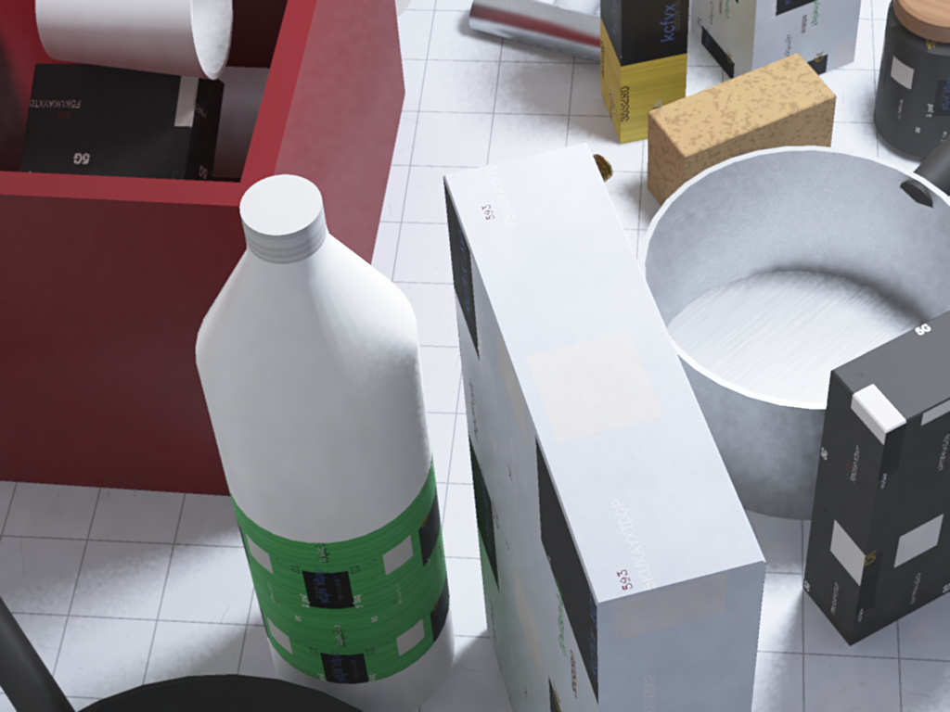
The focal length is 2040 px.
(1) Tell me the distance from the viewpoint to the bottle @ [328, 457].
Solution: 31.2 inches
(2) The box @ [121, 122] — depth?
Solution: 40.8 inches
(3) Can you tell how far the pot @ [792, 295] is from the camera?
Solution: 43.5 inches
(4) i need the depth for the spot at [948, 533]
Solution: 36.9 inches
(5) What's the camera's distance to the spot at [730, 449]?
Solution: 39.0 inches
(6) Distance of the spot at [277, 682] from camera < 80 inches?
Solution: Yes
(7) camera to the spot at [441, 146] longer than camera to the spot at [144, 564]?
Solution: Yes
